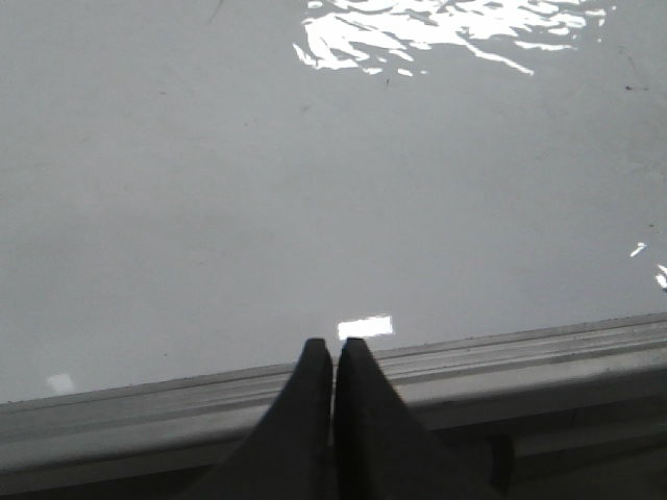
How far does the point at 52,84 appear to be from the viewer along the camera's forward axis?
0.177 m

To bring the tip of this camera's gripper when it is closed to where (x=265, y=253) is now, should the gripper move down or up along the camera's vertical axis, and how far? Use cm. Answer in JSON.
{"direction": "up", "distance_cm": 2.5}

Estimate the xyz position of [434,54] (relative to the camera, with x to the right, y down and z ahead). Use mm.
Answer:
(37, -65, 191)

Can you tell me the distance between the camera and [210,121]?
7.11 inches

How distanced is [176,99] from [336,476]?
13.4cm

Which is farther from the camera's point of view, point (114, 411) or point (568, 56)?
point (568, 56)

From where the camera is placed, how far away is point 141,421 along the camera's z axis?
16.3 cm

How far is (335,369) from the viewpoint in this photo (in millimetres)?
133

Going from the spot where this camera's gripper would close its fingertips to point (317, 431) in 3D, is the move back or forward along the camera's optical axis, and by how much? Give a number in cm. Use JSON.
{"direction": "back", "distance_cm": 4.0}

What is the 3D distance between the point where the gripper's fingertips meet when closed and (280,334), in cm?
6.0

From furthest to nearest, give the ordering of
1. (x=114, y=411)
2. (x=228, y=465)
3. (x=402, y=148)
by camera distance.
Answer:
(x=402, y=148), (x=114, y=411), (x=228, y=465)

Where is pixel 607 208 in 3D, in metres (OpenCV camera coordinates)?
(0.099, -0.007, 0.188)

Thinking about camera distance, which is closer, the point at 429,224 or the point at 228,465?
the point at 228,465

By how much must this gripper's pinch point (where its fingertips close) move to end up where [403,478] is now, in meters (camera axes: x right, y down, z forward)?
(0.009, -0.001, -0.051)

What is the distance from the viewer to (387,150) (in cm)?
18.5

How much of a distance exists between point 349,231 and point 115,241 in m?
0.079

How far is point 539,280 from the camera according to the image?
0.598ft

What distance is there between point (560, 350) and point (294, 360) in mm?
91

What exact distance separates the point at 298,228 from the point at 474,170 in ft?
0.220

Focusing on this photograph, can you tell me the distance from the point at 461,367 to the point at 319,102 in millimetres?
104

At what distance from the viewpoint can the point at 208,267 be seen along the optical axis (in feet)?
0.572

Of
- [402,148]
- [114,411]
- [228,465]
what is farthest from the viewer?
[402,148]

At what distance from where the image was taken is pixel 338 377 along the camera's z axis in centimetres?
9.6

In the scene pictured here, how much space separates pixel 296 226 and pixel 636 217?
12.3 cm

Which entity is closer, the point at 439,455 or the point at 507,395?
the point at 439,455

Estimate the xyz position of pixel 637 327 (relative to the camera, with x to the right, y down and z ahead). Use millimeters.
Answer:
(106, 34, 181)

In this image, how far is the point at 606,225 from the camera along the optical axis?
18.7 cm
